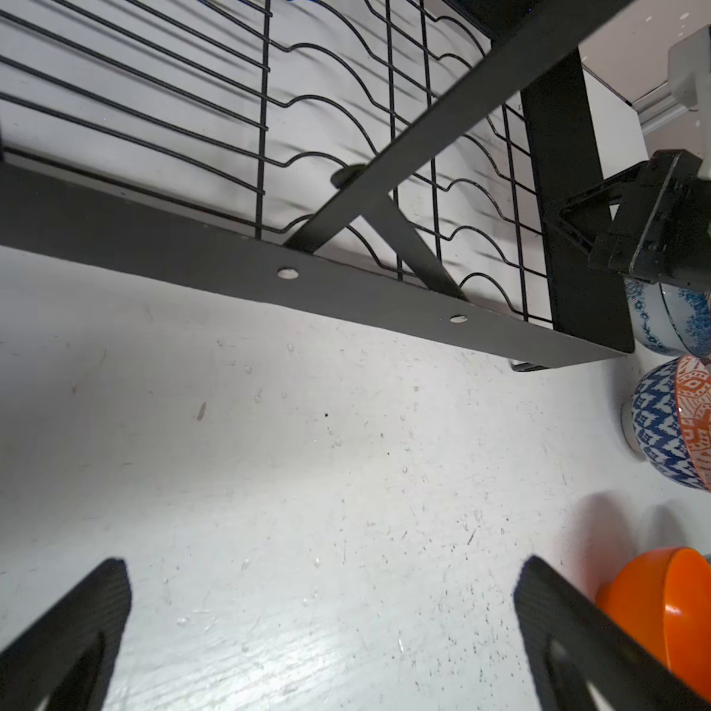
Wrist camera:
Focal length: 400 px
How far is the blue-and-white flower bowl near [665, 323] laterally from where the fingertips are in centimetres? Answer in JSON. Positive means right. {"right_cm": 32.3}
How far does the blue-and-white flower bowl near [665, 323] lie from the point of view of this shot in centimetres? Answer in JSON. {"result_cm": 36.9}
